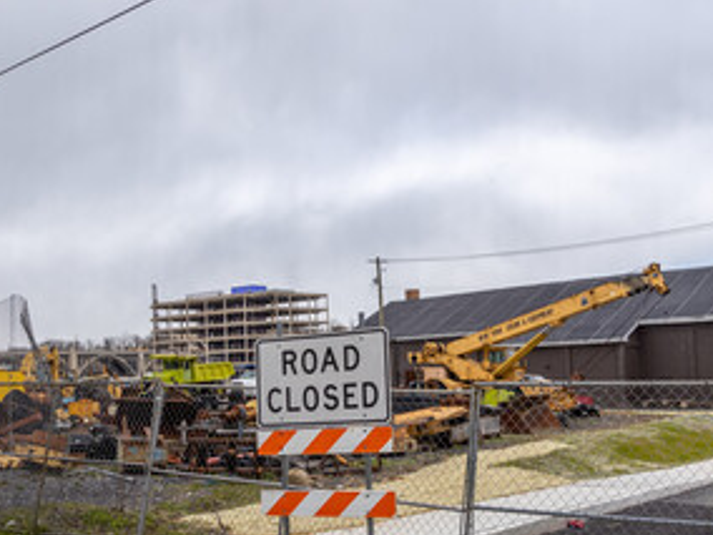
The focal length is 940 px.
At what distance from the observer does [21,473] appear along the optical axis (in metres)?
17.6

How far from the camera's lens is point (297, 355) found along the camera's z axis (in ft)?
24.0

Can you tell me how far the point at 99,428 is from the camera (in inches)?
707

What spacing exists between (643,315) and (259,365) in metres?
51.6

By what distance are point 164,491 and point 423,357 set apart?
47.0 ft

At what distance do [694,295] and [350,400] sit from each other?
5398 centimetres

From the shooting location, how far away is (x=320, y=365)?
721 centimetres

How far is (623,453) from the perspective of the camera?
71.9 feet

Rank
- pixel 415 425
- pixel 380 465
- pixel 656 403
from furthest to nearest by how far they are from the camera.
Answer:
pixel 656 403 → pixel 415 425 → pixel 380 465

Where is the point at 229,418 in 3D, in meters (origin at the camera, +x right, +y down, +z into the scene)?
(-2.59, 3.05, 19.03)

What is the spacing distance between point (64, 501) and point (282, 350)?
24.3 feet

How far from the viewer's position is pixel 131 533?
34.9 feet

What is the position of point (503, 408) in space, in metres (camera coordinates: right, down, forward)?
(4.00, 3.87, 26.37)

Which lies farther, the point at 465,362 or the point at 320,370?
the point at 465,362

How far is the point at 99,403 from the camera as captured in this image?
21815mm

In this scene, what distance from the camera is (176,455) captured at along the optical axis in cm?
1808

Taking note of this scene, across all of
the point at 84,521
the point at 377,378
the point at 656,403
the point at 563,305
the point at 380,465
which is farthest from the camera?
the point at 656,403

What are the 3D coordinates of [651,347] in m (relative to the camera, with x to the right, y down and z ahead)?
(17.28, 4.73, 56.83)

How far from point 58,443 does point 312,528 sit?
8.38 m

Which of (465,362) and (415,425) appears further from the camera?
(465,362)

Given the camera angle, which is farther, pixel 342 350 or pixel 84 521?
pixel 84 521

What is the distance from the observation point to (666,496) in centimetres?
1490

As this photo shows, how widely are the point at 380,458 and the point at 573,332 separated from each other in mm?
39872
